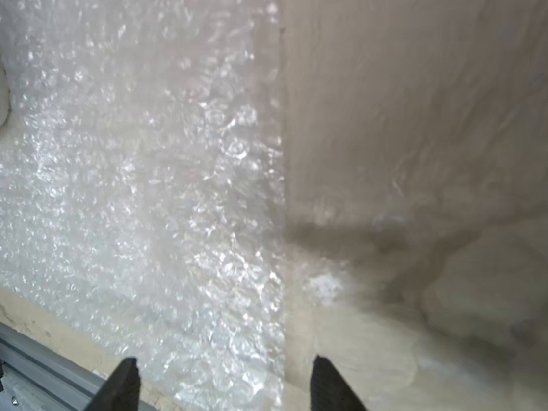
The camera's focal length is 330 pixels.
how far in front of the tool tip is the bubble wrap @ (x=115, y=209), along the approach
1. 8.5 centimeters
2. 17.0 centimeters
1
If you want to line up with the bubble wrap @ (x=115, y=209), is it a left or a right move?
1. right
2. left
2
